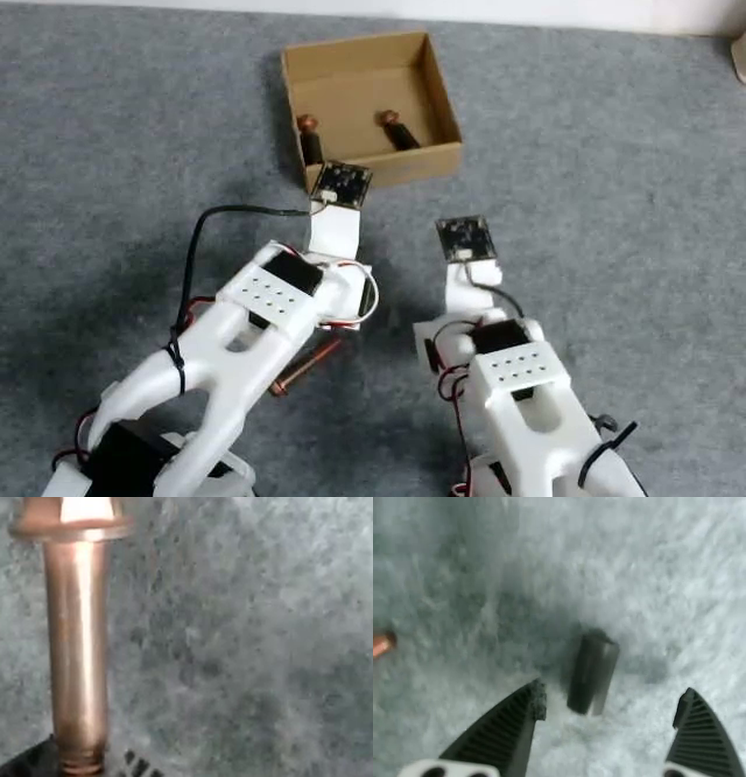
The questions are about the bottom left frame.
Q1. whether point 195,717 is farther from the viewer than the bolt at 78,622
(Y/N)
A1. Y

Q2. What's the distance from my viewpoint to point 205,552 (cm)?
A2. Around 15.0 cm.

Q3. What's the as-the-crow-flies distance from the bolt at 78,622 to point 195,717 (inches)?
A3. Close to 2.2 in.

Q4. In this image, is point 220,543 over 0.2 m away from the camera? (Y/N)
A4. N

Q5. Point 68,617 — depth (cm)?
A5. Approximately 10.4 cm.

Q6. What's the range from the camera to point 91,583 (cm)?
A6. Point 91,583 sits about 10.4 cm away.

